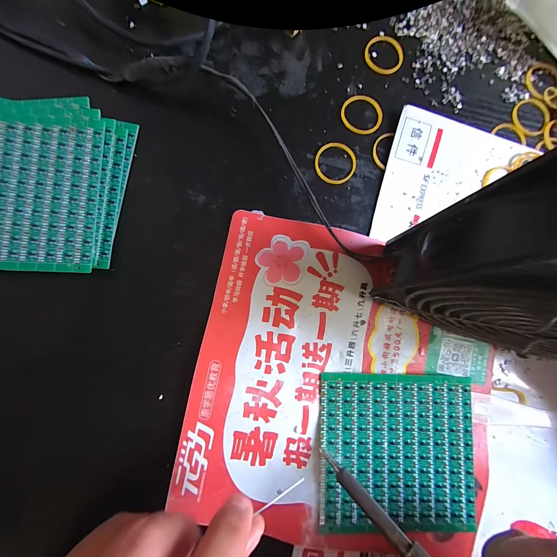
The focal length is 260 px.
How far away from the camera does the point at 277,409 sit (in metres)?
0.165

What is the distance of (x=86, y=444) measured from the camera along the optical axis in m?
0.156

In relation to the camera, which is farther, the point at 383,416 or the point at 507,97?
the point at 507,97

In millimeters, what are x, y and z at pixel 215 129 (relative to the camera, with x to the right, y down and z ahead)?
(-45, -105, 186)

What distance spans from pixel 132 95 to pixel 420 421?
0.961ft

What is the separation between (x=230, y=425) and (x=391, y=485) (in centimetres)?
10.9

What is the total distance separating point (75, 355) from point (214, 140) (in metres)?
0.166

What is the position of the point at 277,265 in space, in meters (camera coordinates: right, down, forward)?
(-0.001, -0.009, 0.178)

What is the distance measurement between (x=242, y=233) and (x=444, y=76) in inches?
7.91

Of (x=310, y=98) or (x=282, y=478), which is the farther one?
(x=310, y=98)

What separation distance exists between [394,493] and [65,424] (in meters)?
0.205

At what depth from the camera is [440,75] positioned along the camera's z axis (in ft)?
0.669

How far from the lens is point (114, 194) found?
0.557 ft

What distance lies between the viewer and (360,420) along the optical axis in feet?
0.558

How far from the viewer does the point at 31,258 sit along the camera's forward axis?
15.0cm

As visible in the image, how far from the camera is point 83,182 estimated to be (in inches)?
6.18

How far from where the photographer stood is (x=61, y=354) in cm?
15.8

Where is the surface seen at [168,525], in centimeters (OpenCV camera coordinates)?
(-4.5, 10.2, 10.9)

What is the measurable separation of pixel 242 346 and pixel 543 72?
1.041 ft

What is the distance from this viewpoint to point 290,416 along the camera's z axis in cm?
16.6

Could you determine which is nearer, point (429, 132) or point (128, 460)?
point (128, 460)
